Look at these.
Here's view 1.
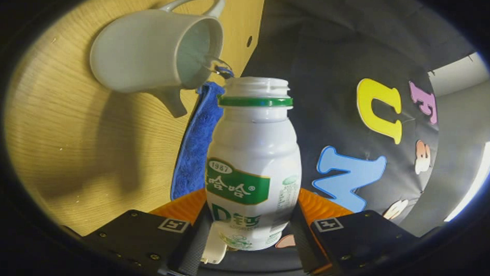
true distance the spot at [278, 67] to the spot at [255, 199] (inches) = 23.3
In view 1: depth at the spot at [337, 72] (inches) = 20.5
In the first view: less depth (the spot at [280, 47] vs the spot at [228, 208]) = spot at [228, 208]
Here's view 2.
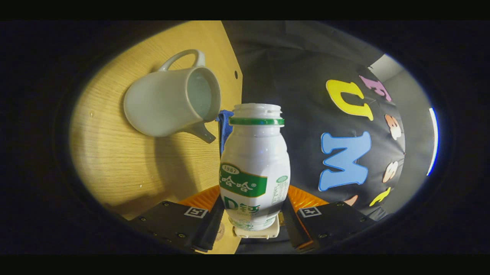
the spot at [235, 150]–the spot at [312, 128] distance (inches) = 19.6
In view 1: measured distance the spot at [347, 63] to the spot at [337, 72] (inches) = 3.8
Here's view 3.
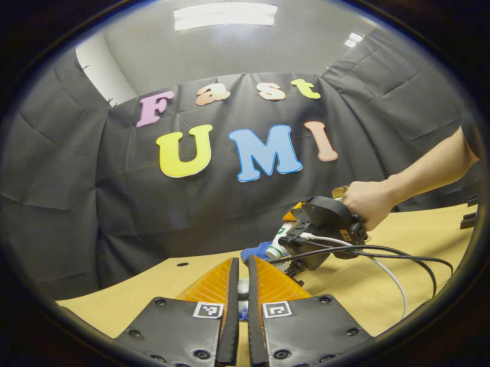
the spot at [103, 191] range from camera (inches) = 28.1
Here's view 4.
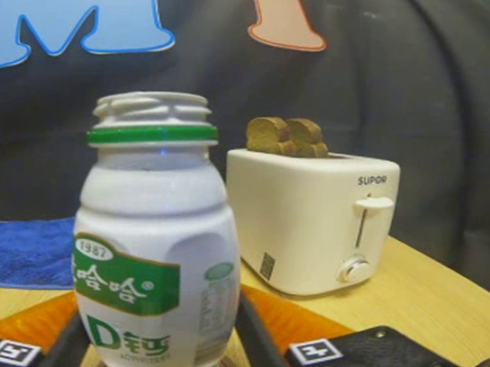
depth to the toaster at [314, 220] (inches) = 8.8
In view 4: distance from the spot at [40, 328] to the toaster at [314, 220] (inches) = 8.2
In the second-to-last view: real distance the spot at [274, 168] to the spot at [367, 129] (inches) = 29.9
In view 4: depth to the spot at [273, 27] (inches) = 15.2
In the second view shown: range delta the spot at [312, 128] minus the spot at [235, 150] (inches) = 14.7
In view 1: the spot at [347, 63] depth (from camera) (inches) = 19.8
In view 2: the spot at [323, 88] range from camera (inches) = 17.2
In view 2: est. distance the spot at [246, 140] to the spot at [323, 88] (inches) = 26.5
